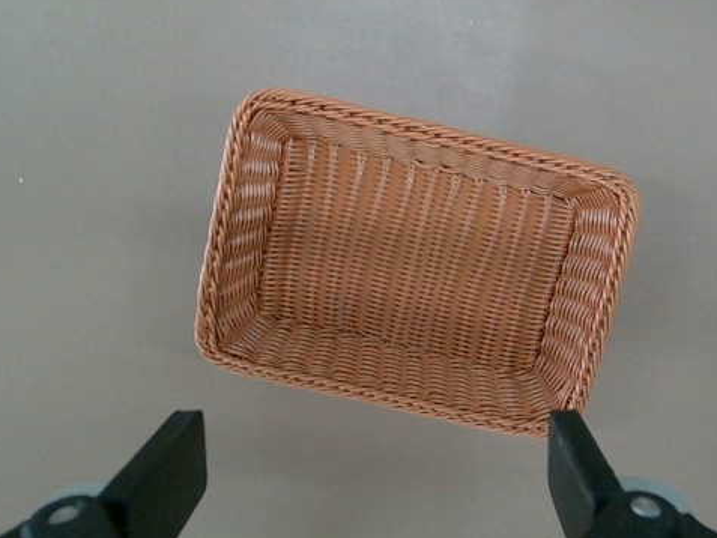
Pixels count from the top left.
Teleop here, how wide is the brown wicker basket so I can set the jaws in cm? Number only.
24.2
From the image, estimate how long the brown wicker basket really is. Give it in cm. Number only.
34.3
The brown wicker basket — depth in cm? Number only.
54.4
